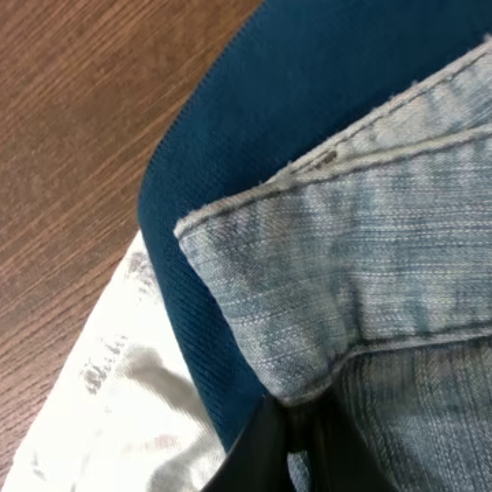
[request] Which side of the denim near (477, 272) would you tap to send it toward the middle of the picture, left or right?
(A) right
(B) left
[reply] (A)
[request] If this photo were printed on thin paper and viewed from the back against a light, which side would the denim near (477, 272) be on, left or right?
(A) right
(B) left
[reply] (B)
